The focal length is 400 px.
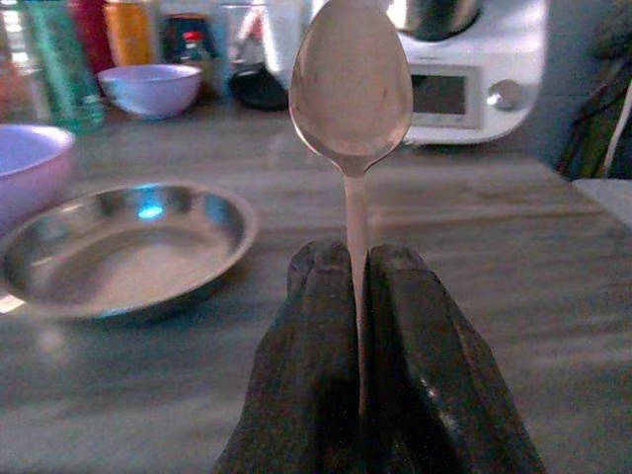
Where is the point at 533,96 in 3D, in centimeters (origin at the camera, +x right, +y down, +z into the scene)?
(26.7, -16.4, 48.1)

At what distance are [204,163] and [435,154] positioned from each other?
0.280 meters

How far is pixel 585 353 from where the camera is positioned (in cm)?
22.0

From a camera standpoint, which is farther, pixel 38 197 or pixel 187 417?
pixel 38 197

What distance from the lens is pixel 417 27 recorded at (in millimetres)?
503

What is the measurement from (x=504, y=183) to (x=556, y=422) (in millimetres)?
298

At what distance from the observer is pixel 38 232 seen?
26.7 centimetres

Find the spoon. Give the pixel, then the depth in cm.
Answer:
(351, 89), 12.8 cm

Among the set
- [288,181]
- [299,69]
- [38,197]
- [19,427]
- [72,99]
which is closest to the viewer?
[299,69]

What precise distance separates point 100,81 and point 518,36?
1.951 ft

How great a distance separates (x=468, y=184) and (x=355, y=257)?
14.20 inches

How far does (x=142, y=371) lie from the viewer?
7.98 inches

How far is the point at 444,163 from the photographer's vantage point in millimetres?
475

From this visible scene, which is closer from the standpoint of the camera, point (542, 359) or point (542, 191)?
point (542, 359)

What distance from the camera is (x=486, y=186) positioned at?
0.421 m

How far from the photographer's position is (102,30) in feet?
2.110

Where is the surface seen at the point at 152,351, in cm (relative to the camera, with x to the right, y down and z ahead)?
(-8.5, 6.3, 21.4)

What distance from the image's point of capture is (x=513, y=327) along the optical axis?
23.6 centimetres
